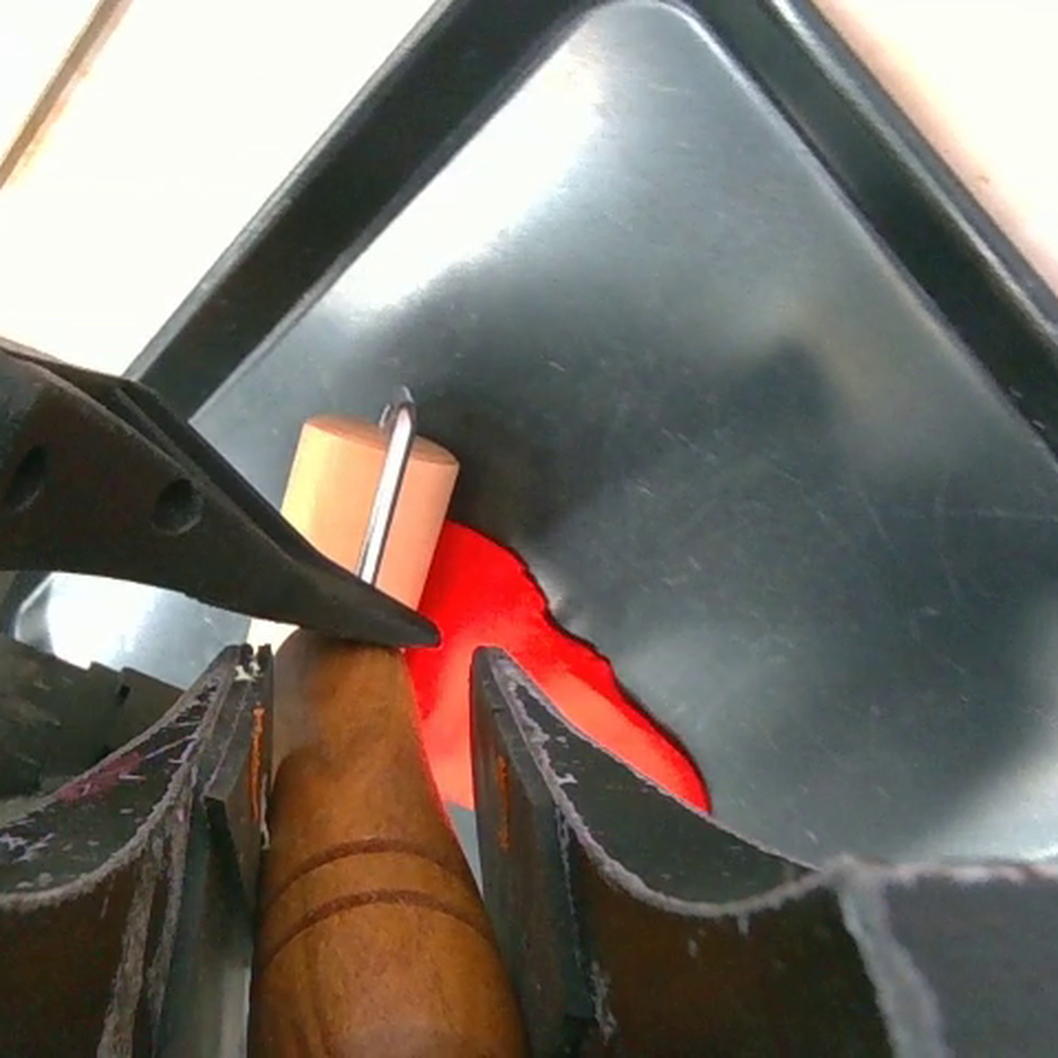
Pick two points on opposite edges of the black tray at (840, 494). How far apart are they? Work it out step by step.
Real size ≈ 12.3 cm
Edges: (647, 706), (1024, 263)
Size in the image = sqrt((1024 - 647)^2 + (706 - 263)^2) = 582 px
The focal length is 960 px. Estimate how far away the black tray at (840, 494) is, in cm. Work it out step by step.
Distance from the camera = focal length * real size / size in the image = 960 * 12.3 / 582 = 20.3 cm
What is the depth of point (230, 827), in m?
0.080
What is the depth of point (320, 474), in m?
0.203
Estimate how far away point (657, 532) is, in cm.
22.7
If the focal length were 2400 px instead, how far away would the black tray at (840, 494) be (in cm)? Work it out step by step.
Distance from the camera = focal length * real size / size in the image = 2400 * 12.3 / 582 = 50.7 cm
